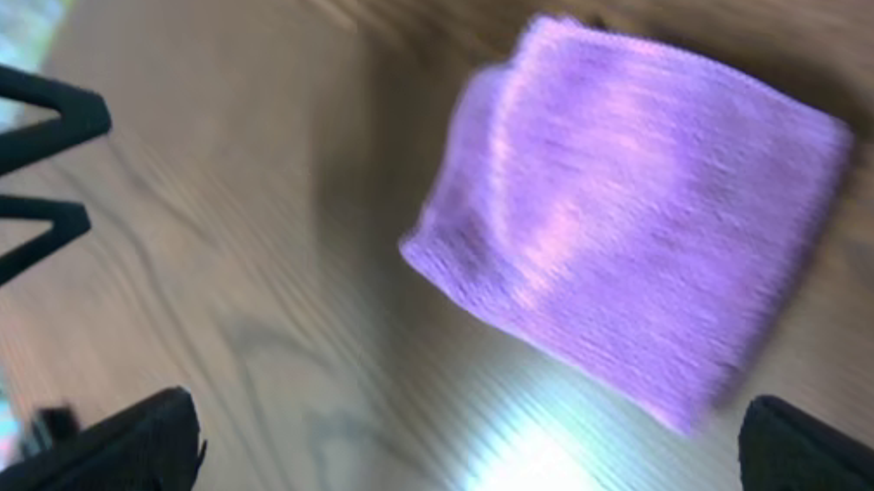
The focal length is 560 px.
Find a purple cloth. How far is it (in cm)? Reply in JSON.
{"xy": [625, 210], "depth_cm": 21.5}
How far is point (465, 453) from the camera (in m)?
0.277
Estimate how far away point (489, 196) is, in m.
0.255
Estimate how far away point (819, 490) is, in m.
0.073
